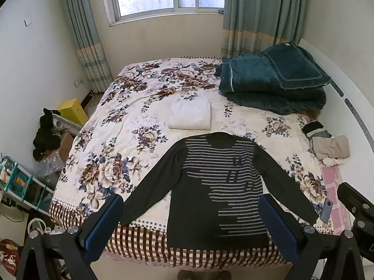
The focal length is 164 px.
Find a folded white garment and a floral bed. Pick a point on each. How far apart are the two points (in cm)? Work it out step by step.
Folded white garment: at (191, 114), depth ≈ 98.9 cm
Floral bed: at (125, 136), depth ≈ 96.4 cm
Difference across the image ≈ 43.1 cm
Depth difference = 98.9 − 96.4 = 2.5 cm
Distance = √(difference across the image² + depth difference²) = √(43.1² + 2.5²) = 43.2 cm
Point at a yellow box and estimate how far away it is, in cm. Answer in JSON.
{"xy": [73, 109], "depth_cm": 143.8}
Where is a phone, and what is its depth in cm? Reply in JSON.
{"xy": [325, 210], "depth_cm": 64.9}
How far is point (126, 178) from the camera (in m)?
0.792
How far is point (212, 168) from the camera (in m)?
0.828
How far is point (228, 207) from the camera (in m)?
0.703
